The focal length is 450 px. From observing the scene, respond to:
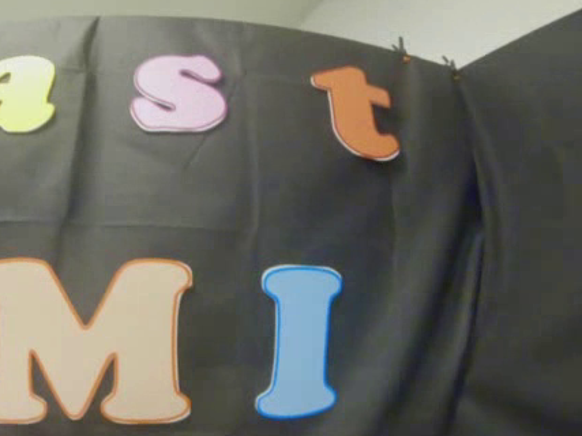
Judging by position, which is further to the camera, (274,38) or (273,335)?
(274,38)

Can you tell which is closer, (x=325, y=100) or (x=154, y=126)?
(x=154, y=126)

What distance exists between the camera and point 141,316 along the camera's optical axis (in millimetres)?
674

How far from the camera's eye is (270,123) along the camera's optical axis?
884mm

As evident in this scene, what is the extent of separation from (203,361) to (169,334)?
0.265 feet

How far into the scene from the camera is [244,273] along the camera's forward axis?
0.764m

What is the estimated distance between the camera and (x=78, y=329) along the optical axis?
628 millimetres

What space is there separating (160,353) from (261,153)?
0.469 meters

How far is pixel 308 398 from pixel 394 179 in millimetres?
545

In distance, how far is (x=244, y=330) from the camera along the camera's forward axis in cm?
73.6

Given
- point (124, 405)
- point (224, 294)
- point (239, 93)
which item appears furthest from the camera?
point (239, 93)

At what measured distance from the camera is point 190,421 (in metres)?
0.653

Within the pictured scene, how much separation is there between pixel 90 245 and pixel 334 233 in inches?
18.01

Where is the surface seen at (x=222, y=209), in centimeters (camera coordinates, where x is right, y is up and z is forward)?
(-12.3, 1.8, 78.7)

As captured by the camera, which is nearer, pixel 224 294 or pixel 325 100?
pixel 224 294

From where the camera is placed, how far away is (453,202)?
93.3 centimetres

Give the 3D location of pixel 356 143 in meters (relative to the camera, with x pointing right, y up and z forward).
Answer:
(0.149, 0.183, 0.929)

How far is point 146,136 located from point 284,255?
35.8 centimetres

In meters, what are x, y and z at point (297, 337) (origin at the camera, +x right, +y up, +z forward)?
(0.018, -0.241, 0.768)

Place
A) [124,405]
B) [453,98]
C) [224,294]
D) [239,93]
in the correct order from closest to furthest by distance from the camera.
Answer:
[124,405] < [224,294] < [239,93] < [453,98]

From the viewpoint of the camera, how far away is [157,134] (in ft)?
2.609

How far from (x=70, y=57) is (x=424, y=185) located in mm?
804

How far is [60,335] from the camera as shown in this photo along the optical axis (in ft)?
2.010
